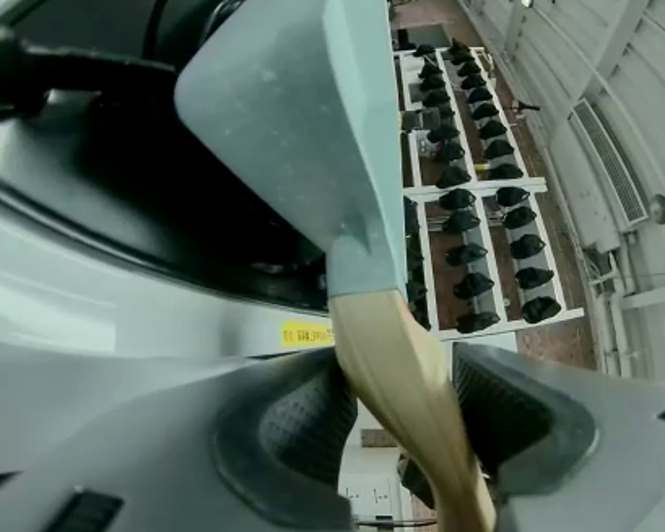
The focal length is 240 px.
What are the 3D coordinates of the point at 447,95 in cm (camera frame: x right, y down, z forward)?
(99.8, -158.7, 175.5)

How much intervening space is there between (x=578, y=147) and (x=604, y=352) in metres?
1.90

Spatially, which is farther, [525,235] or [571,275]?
[571,275]

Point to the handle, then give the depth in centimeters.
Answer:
(399,384), 7.5 centimeters

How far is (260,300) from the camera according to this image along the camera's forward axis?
117 millimetres

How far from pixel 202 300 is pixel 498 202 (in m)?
1.93

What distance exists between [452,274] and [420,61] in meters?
2.36

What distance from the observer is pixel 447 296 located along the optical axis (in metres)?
1.67

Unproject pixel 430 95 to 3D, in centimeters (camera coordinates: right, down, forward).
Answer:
(83.6, -159.1, 181.3)

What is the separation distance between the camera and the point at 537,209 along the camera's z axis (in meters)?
1.31

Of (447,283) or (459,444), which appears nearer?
(459,444)

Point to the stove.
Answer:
[73, 140]

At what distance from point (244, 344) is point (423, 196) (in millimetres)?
1743

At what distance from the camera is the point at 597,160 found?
3.776 feet

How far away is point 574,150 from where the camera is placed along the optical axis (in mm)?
1398

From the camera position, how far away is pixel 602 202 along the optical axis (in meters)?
1.19

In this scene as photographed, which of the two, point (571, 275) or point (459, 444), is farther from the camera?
point (571, 275)

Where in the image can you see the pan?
[301,75]

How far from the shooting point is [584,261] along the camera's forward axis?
1.49m

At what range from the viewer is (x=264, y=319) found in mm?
117
